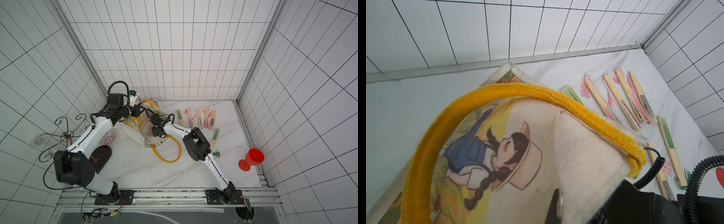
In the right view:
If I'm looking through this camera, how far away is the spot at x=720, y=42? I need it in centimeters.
Approximately 47.5 centimeters.
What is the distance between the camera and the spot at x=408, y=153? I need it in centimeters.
Approximately 29.5 centimeters.
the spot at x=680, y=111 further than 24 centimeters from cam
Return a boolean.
True
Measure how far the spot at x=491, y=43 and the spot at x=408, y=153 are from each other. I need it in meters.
Approximately 0.267 meters.
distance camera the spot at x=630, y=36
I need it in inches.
Approximately 24.4 inches.
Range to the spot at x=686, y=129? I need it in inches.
Approximately 19.9 inches.
